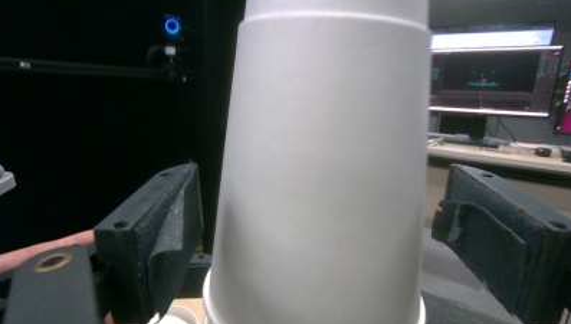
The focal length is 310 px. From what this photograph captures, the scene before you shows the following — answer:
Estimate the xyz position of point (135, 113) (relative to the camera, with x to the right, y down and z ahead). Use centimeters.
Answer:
(-62.8, -20.6, 132.1)

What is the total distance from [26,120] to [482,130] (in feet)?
6.704

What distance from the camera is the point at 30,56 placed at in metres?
1.001

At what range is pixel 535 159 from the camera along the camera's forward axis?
1.219 metres

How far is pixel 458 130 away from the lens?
1757 mm

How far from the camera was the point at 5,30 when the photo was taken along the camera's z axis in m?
0.940

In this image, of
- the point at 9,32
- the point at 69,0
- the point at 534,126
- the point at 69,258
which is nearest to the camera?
the point at 69,258

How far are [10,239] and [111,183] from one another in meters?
0.356

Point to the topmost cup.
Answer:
(322, 164)

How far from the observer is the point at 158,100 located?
4.543 ft

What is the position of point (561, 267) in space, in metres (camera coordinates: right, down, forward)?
(0.060, 0.023, 0.066)

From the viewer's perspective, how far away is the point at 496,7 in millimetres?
3781

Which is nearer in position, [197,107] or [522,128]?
[197,107]

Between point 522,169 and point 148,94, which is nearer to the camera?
point 522,169

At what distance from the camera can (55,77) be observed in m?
1.066

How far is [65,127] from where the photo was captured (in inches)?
44.39

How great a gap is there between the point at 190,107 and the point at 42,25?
627 millimetres

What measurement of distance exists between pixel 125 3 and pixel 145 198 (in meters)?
1.379
